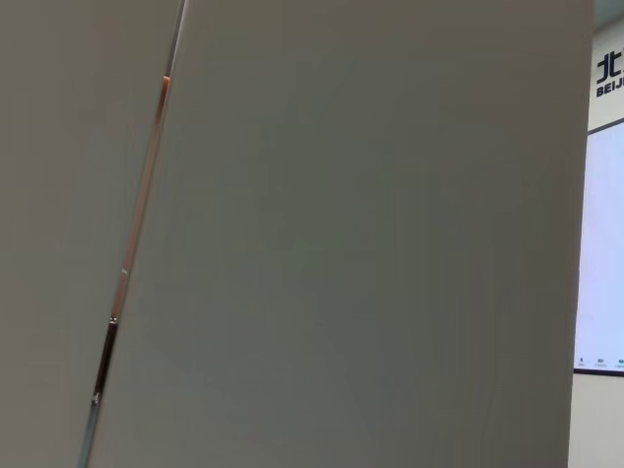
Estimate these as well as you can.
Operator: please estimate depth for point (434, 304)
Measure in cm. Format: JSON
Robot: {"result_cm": 49.8}
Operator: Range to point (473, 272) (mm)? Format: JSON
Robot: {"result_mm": 516}
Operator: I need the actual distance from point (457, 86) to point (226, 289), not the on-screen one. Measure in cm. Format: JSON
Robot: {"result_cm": 26.7}
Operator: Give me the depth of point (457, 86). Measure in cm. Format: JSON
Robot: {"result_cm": 51.9}
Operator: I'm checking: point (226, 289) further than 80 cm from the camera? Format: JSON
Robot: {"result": false}
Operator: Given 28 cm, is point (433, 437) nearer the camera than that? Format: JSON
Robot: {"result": false}
